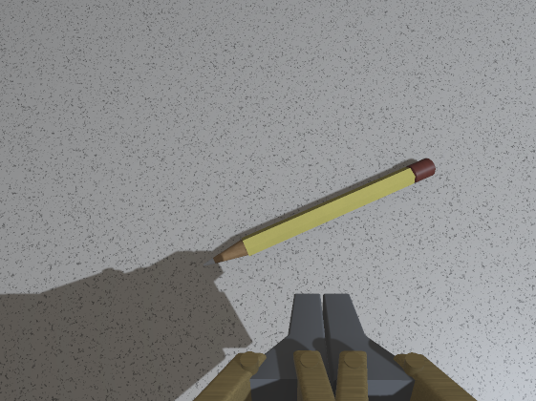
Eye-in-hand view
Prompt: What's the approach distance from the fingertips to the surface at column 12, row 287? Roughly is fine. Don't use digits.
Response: Forty-nine millimetres

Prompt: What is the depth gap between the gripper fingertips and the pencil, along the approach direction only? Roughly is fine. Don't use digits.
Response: Seventy-five millimetres

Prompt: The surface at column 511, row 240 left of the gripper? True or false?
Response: False

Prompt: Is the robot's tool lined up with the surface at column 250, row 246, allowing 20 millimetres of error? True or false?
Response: False

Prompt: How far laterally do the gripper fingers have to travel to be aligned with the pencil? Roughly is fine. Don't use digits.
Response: Right by nine millimetres

